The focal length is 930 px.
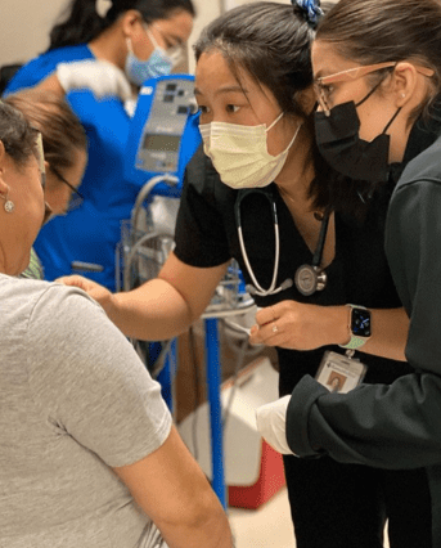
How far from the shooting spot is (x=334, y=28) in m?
1.33

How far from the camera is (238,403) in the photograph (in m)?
3.31

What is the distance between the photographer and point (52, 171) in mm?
2123

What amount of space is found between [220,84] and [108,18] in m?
1.64

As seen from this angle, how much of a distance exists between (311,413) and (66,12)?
233 cm

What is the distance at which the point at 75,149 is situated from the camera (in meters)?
2.18

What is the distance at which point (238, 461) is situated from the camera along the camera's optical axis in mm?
3198

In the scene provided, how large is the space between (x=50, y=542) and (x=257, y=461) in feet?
6.88

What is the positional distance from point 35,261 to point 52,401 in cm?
76

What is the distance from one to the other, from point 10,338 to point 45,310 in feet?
0.15

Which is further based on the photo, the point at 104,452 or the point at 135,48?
the point at 135,48

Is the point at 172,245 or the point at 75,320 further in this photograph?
the point at 172,245

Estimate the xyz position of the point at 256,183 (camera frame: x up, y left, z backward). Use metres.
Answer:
(0.16, -0.06, -1.59)

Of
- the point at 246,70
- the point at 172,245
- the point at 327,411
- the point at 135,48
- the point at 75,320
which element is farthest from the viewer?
the point at 135,48

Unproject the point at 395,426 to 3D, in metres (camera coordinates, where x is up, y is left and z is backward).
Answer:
(-0.19, -0.22, -1.15)

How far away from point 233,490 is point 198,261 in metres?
1.64

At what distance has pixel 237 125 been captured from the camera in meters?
1.57

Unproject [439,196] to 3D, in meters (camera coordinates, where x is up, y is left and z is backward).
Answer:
(0.09, -0.26, -1.09)

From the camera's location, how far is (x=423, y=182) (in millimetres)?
1104

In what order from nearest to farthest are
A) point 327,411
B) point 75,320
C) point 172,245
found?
1. point 75,320
2. point 327,411
3. point 172,245

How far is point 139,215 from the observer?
7.67ft

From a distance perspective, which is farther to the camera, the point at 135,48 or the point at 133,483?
the point at 135,48

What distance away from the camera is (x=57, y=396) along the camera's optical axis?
1.02 metres
